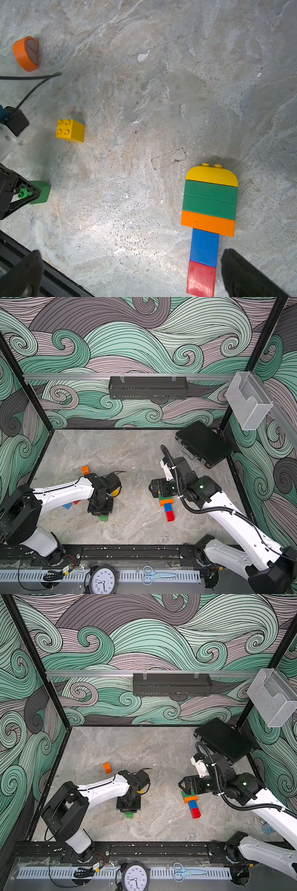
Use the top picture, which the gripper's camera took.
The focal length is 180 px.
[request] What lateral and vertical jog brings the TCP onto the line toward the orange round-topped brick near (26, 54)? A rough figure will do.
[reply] 22 cm to the left; 10 cm up.
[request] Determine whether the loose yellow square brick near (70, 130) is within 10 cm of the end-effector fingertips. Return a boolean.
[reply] False
